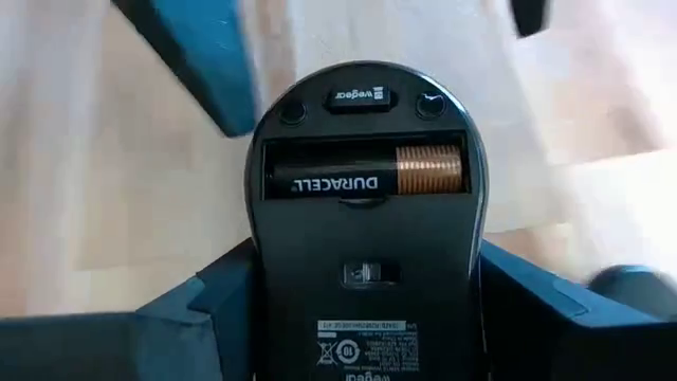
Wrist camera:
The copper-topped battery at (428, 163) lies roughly 0.04 meters from the fingertips.
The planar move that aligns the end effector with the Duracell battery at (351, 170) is 0.01 meters to the left and 0.03 meters up.
